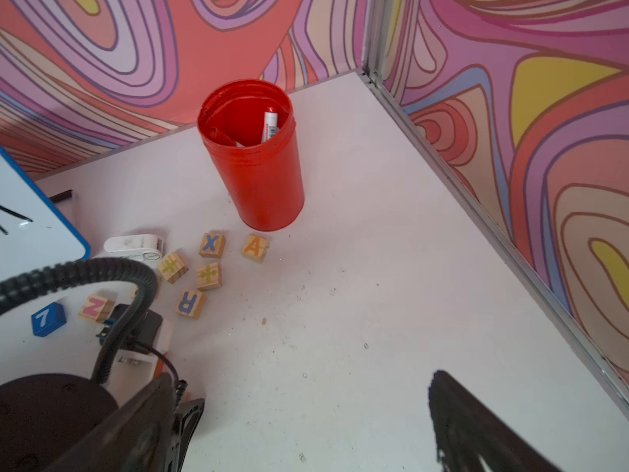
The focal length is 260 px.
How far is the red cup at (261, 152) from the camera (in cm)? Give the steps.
True span ≈ 9.4 cm
Edges: (217, 169), (296, 140)
Apparent span = √((296 - 217)² + (169 - 140)²) = 84 px
Distance from the camera = focal length · true span / apparent span = 260 · 9.4 / 84 = 29.1 cm
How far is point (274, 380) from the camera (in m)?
0.31
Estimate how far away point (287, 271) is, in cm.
36.7
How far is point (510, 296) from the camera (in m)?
0.33
